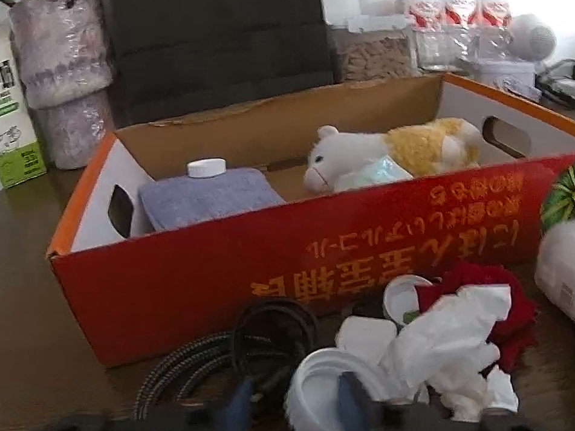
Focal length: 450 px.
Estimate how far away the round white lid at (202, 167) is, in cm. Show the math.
Physical size ~ 3.1 cm
Opposite edges: (187, 169), (226, 166)
Size in the image = sqrt((226 - 187)**2 + (169 - 166)**2) = 39 px
Depth = focal length * physical size / size in the image = 450 * 3.1 / 39 = 35.8 cm
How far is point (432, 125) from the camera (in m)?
0.317
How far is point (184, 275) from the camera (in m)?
0.201
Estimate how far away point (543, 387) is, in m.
0.178
